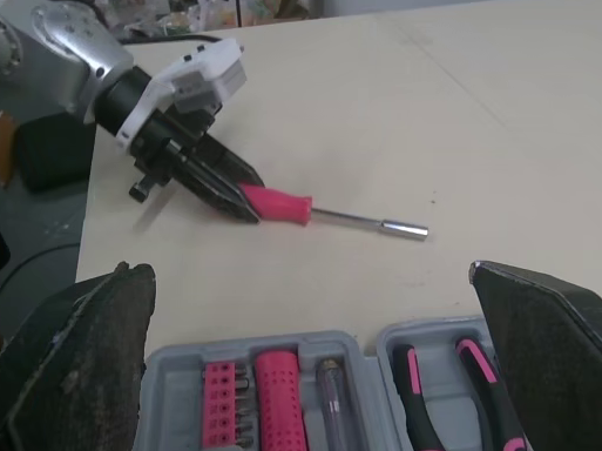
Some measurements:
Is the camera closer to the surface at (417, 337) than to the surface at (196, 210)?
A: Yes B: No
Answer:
A
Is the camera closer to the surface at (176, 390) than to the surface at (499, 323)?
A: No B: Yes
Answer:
A
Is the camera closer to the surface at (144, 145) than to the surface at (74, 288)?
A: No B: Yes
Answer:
A
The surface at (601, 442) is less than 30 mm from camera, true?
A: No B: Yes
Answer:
A
